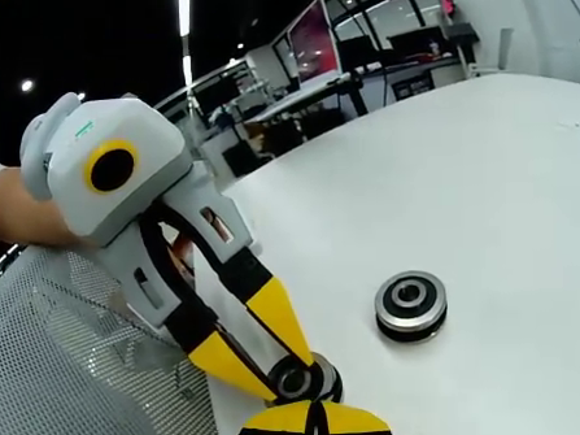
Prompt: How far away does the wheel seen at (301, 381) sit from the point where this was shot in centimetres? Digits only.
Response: 12.1

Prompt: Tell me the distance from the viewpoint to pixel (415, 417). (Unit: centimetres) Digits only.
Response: 9.3

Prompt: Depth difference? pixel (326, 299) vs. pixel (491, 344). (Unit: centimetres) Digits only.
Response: 8.5

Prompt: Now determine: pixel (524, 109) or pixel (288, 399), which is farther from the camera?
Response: pixel (524, 109)

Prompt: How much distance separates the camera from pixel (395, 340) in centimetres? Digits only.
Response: 13.1

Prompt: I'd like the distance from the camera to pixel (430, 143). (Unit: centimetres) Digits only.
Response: 33.9

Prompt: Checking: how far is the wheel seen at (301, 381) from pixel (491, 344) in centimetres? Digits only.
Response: 10.4

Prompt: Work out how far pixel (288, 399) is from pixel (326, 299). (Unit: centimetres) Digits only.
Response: 8.5

